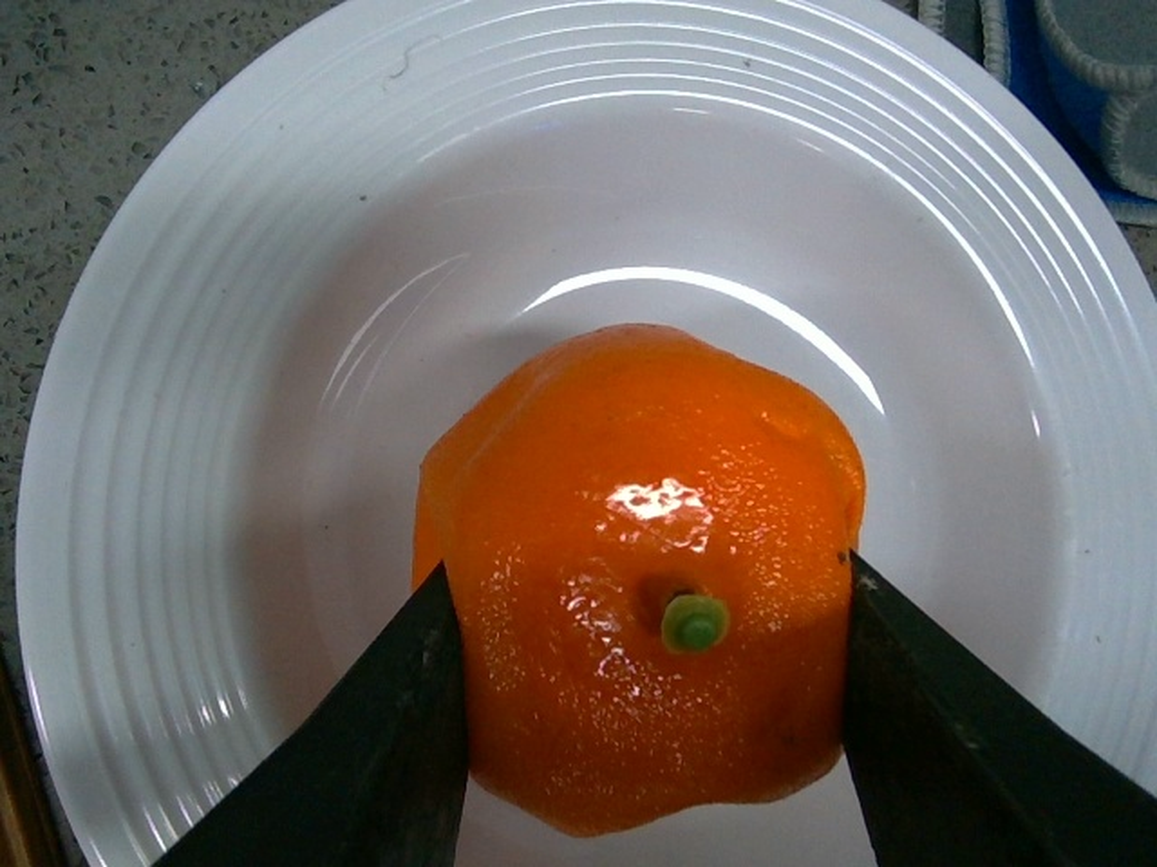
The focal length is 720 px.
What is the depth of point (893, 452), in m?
0.163
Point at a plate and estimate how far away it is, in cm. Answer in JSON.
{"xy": [431, 190], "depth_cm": 13.2}
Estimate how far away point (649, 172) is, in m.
0.149
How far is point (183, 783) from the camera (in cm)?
11.0
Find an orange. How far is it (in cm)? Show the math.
Position in the image: (640, 470)
Edge pixels: (600, 331), (694, 804)
Span in the image = √((694 - 600)² + (804 - 331)²) = 482 px
Real span ≈ 5.8 cm
Depth = focal length × real span / span in the image = 720 × 5.8 / 482 = 8.7 cm
